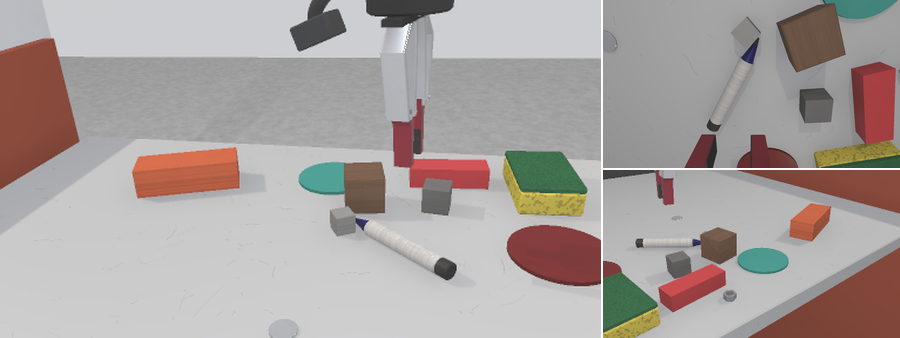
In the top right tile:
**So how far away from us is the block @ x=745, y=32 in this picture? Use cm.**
The depth is 16.5 cm.

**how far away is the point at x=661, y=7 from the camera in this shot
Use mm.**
178 mm from the camera.

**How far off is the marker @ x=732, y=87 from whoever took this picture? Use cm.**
Somewhere near 19.2 cm.

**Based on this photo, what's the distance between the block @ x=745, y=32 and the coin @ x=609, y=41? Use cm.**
Around 15.9 cm.

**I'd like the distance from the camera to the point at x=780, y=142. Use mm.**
About 242 mm from the camera.

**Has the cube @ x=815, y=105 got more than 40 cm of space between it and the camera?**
Nope.

